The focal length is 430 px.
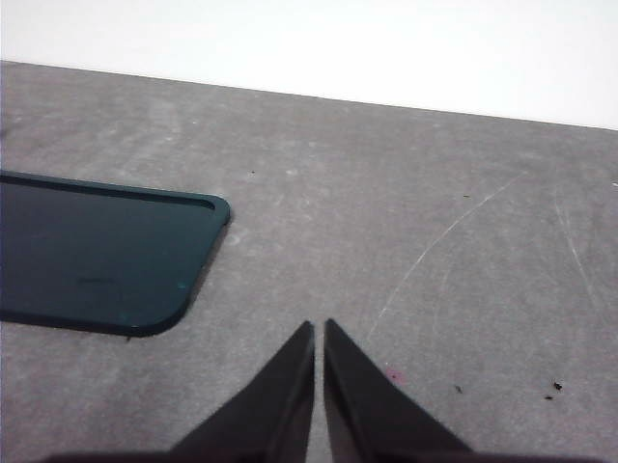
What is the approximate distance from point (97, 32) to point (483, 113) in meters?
0.611

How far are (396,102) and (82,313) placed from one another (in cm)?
56.1

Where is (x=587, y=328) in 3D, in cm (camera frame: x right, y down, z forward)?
(18.8, 6.8, 30.4)

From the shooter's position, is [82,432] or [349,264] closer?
[82,432]

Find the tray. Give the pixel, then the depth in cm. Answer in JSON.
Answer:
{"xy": [98, 255], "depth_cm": 31.5}

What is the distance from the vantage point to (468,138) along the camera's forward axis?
0.604 metres

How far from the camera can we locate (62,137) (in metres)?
0.484

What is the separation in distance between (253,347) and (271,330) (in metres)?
0.018

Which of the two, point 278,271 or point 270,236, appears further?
point 270,236

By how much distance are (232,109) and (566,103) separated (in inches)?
19.84

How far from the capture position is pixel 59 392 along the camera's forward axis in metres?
0.226

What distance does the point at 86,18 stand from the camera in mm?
662

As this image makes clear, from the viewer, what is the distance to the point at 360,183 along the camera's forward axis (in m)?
0.459

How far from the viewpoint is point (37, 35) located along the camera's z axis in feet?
2.232

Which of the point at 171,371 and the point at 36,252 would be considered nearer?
the point at 171,371

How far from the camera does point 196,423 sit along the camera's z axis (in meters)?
0.219

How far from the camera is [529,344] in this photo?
0.286m

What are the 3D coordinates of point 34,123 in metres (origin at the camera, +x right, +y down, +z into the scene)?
(-0.327, -0.124, 0.507)
